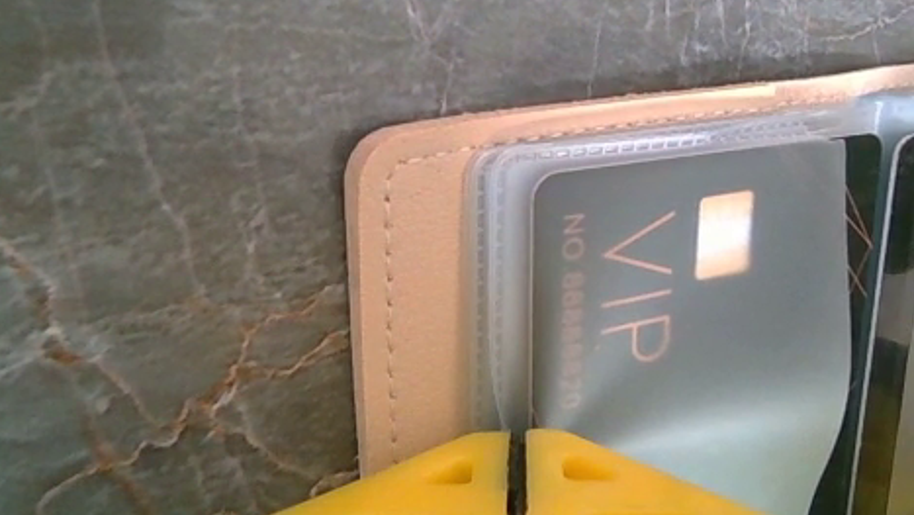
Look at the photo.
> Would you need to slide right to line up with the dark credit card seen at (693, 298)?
Yes.
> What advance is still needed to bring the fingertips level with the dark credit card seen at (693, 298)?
Around 0.6 inches.
